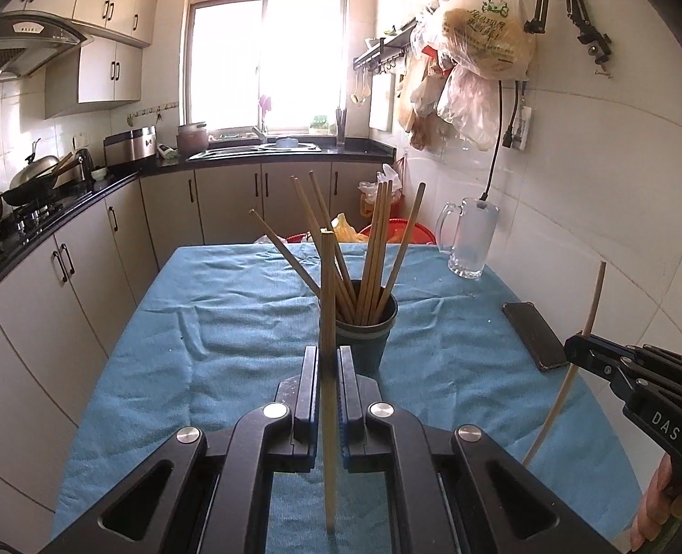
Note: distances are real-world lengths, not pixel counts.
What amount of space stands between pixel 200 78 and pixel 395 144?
1.483 m

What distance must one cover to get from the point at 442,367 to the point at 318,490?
0.223m

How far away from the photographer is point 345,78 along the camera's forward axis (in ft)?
5.148

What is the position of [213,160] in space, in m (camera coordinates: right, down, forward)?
(-0.660, -0.611, 1.279)

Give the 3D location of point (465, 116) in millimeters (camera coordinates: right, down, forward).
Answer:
(347, -442, 635)

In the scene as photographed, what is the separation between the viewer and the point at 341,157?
4.565ft

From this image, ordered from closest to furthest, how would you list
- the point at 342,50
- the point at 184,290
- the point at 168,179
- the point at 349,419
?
the point at 349,419 → the point at 184,290 → the point at 168,179 → the point at 342,50

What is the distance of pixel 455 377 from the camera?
1.083 ft

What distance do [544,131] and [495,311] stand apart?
0.444 metres

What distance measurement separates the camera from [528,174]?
55.2cm

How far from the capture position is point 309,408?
0.081m

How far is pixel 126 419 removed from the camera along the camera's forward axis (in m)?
0.219

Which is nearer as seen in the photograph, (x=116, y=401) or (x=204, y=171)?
(x=116, y=401)

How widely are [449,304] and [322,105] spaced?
1843 mm

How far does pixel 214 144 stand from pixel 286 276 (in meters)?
1.670

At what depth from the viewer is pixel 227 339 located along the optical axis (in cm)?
35.4

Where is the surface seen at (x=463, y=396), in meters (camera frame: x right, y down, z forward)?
(0.152, 0.146, 0.303)

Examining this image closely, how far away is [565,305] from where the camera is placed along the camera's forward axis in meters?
0.469

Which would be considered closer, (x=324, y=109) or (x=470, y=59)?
(x=470, y=59)

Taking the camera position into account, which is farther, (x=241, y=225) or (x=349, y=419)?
(x=241, y=225)

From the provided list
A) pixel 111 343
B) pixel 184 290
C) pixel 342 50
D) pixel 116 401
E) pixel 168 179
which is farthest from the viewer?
pixel 342 50

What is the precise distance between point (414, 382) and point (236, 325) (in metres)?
0.254

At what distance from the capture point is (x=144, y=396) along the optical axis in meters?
0.253
